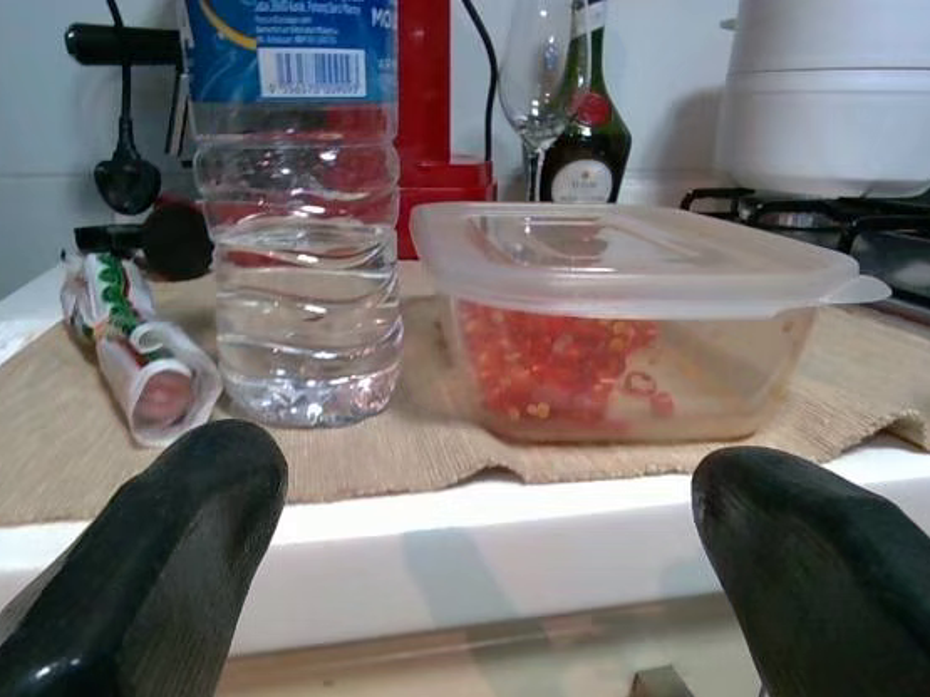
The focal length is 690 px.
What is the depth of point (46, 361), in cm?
27.4
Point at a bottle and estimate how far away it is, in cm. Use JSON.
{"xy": [290, 76], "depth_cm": 17.4}
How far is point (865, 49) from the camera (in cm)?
50.7
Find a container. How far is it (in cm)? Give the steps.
Pixel: (808, 133)
Edge pixels: (841, 71), (841, 195)
Size in the image = 195 - 71 = 124 px
True size ≈ 9.3 cm
Depth = focal length × true size / size in the image = 690 × 9.3 / 124 = 51.8 cm
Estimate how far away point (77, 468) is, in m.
0.20
